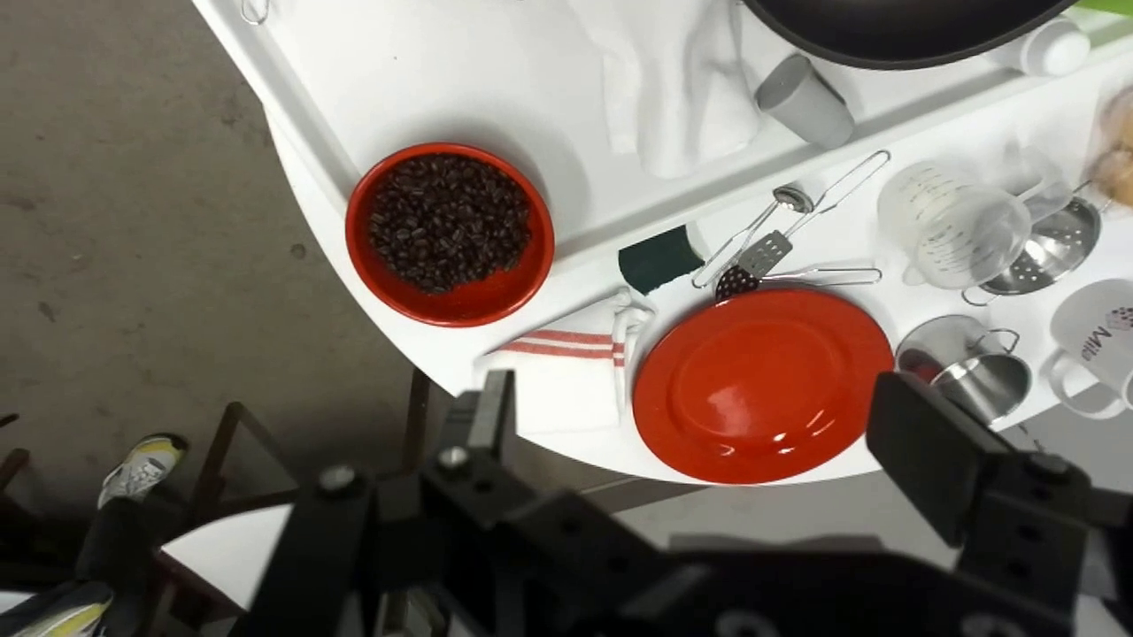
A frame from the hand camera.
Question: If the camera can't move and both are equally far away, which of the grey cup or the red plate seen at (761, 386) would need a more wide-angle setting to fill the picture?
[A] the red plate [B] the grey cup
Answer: [A] the red plate

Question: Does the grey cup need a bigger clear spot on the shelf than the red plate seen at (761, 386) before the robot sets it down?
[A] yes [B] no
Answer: [B] no

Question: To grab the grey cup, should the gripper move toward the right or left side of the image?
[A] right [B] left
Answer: [A] right

